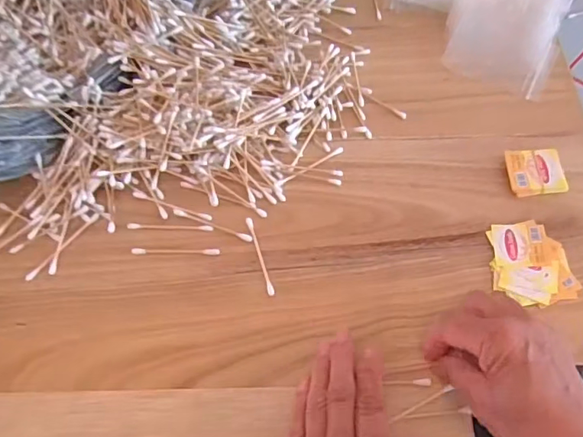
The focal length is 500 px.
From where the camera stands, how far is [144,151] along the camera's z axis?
0.450 meters

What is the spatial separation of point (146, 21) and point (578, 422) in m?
0.460

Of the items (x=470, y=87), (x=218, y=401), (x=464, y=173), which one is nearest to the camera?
(x=218, y=401)

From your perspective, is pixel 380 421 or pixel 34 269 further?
pixel 34 269

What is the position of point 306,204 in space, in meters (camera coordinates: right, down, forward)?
(0.014, -0.012, 0.424)

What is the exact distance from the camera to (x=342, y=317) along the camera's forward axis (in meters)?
0.373

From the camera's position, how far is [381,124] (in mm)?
457

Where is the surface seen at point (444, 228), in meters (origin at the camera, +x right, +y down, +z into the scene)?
(0.126, 0.008, 0.397)

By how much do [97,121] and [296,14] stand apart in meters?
0.223

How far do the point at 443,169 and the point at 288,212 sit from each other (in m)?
0.141

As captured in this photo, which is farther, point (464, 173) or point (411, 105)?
point (411, 105)

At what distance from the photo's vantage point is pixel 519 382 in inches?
10.48

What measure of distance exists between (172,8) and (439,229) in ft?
1.032

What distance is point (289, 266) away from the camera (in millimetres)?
400

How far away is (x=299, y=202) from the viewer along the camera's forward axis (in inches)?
16.78

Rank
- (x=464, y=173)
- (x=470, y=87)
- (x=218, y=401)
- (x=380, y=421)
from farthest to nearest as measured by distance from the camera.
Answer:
(x=470, y=87), (x=464, y=173), (x=218, y=401), (x=380, y=421)

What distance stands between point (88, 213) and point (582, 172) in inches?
16.67

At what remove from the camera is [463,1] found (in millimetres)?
491

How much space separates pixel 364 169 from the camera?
435mm

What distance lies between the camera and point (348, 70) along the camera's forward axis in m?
0.484

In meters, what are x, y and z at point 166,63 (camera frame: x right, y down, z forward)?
(-0.111, -0.140, 0.470)

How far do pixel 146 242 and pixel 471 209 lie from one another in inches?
10.64

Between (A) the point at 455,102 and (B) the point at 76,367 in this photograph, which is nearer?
(B) the point at 76,367
